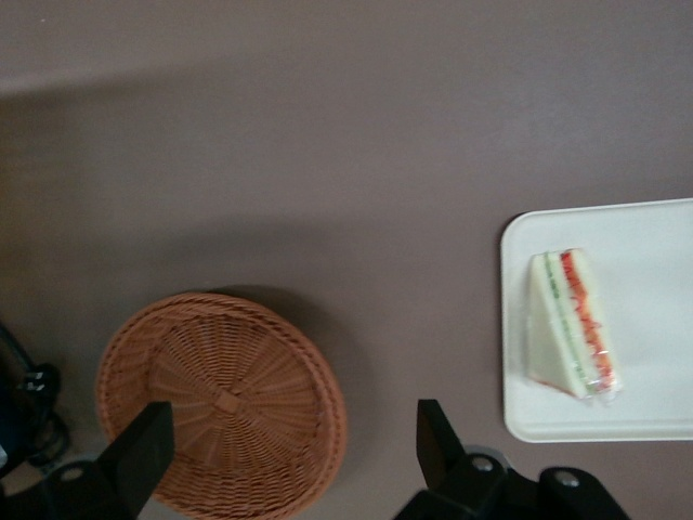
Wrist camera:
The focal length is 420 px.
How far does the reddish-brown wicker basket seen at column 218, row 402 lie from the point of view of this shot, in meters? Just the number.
0.512

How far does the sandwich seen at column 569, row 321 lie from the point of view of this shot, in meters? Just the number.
0.396

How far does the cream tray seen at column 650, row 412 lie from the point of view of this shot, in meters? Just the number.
0.462

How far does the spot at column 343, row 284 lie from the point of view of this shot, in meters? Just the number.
0.474

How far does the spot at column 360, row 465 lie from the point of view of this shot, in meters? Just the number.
0.524

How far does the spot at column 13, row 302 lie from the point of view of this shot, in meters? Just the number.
0.531

